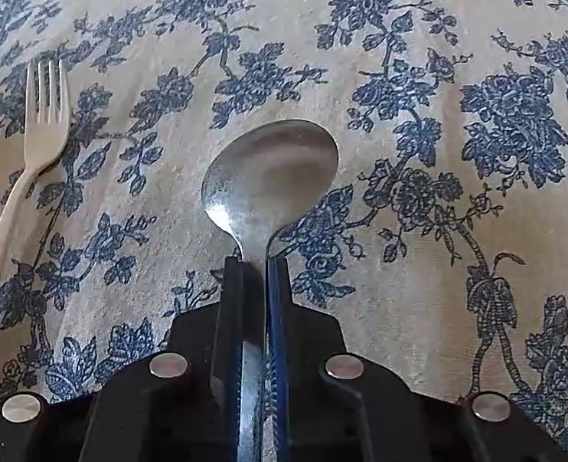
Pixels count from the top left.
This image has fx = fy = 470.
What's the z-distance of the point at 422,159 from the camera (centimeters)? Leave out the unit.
17.1
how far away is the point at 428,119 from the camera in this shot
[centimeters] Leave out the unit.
18.0
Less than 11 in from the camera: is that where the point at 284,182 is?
Yes.
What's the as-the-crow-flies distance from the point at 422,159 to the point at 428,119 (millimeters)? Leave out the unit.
20
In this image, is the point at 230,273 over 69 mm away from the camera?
Yes.
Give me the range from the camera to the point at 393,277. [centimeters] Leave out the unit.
15.0
